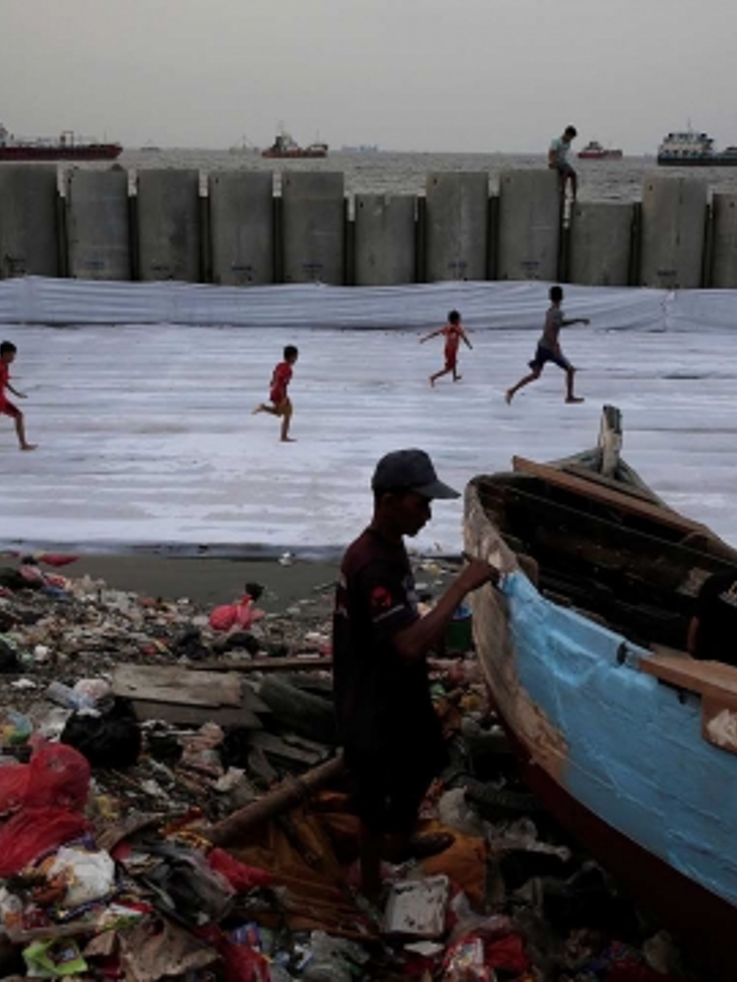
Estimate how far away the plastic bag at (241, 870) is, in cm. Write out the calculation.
Opposite edges: (205, 852), (268, 885)
Physical span ≈ 25.2 cm
Span in pixels = √((268 − 205)² + (885 − 852)²) = 71 px
Focal length ≈ 1190 px
Depth = focal length × physical span ÷ span in pixels = 1190 × 25.2 ÷ 71 = 422.4 cm
